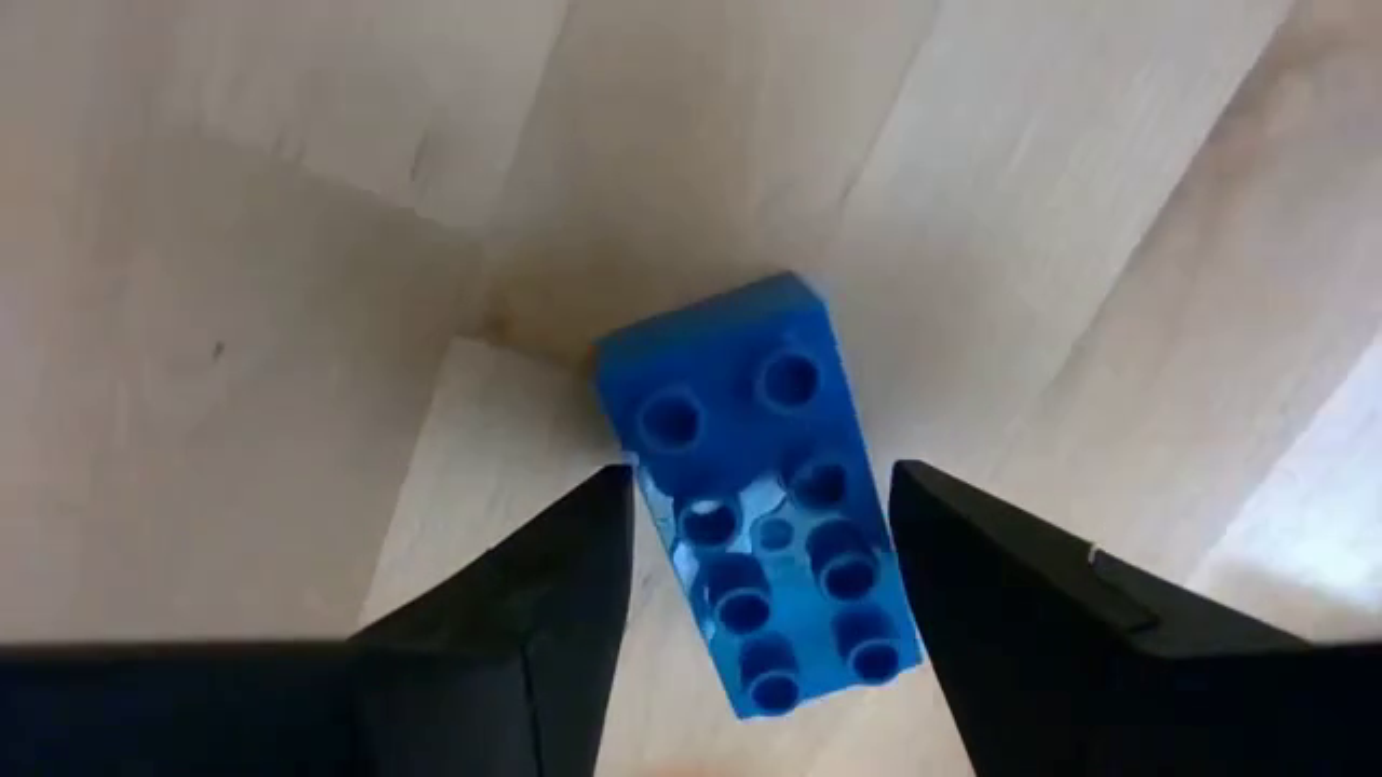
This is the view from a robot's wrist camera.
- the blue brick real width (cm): 3.3
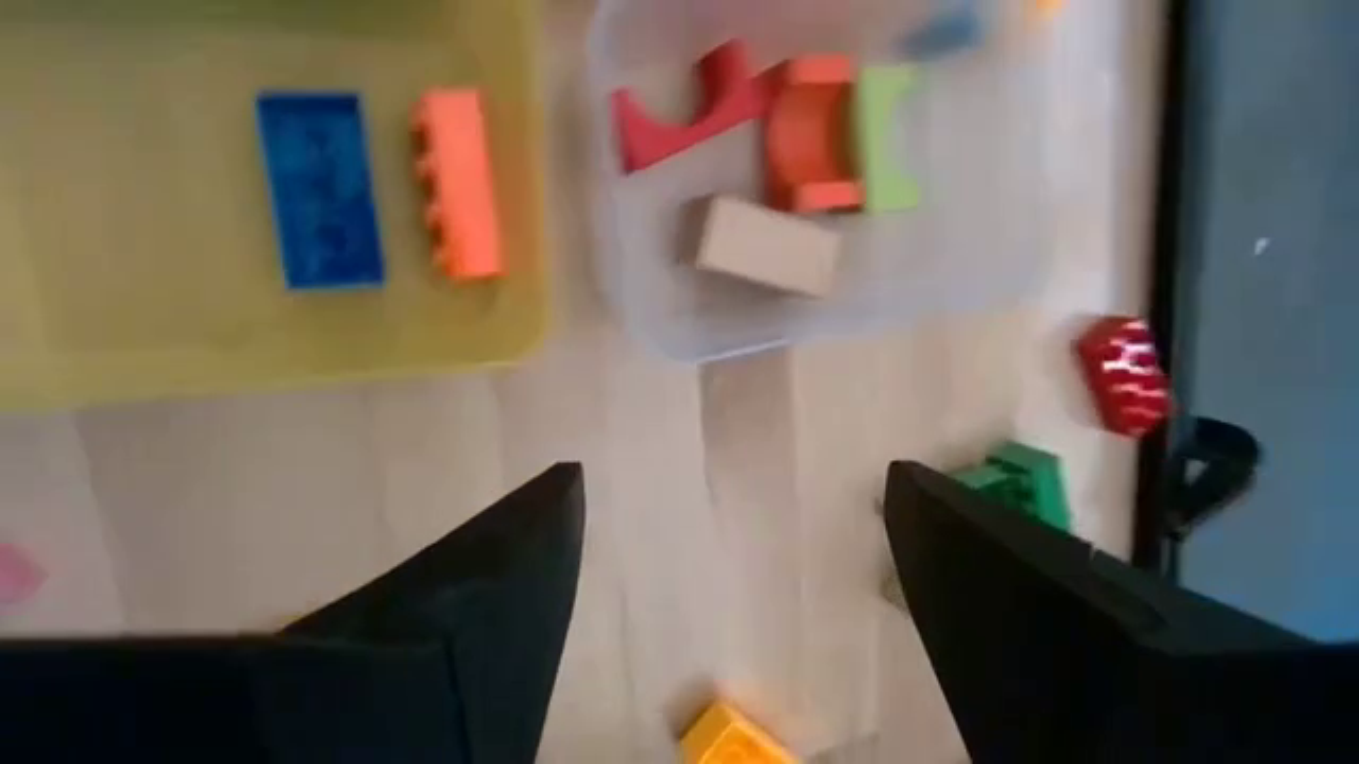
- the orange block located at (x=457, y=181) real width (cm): 2.3
